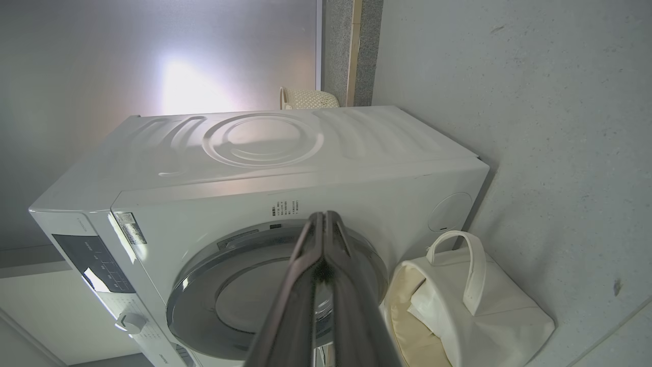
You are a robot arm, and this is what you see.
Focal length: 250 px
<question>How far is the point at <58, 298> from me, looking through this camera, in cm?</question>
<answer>Looks like 131 cm.</answer>
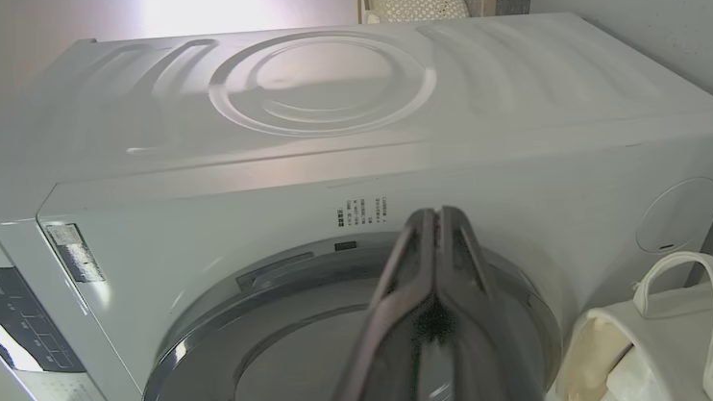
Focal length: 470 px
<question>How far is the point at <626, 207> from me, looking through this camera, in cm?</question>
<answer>Looks like 45 cm.</answer>
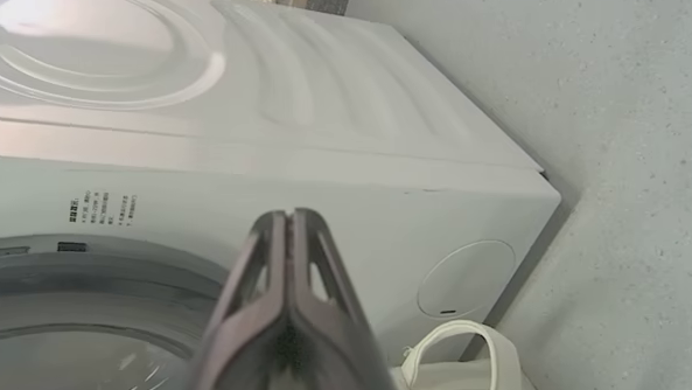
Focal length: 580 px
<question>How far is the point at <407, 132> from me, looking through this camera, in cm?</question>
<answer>Looks like 56 cm.</answer>
